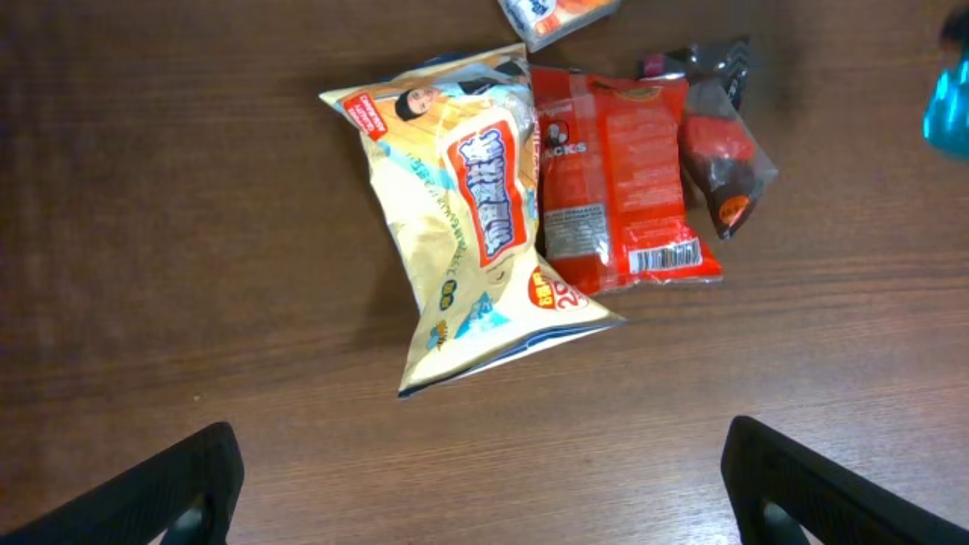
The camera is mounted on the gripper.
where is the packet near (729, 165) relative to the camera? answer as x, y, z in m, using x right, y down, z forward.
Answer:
0.163, -0.073, 0.329
